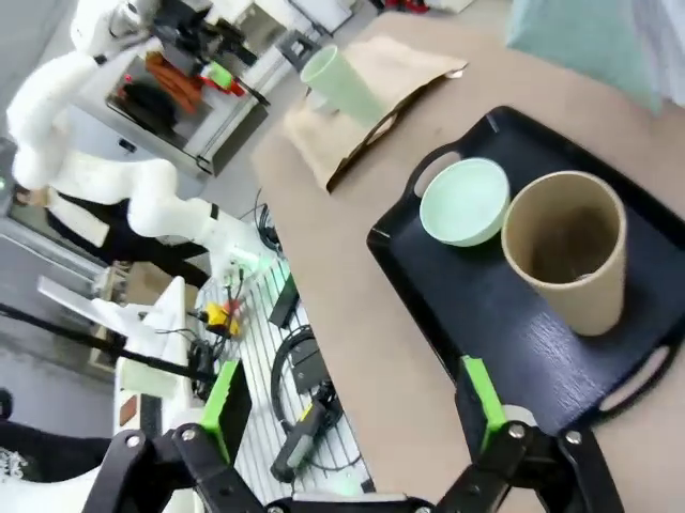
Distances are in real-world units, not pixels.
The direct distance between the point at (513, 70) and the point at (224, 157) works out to 393.6 centimetres.
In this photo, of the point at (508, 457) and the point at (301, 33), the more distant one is the point at (301, 33).
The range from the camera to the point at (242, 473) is 76.8 centimetres.
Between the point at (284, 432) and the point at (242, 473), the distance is 16.5 centimetres.
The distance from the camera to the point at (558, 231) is 28.8 centimetres.
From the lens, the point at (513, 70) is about 53.3 centimetres away.
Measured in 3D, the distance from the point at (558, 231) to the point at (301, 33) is 391.9 centimetres.
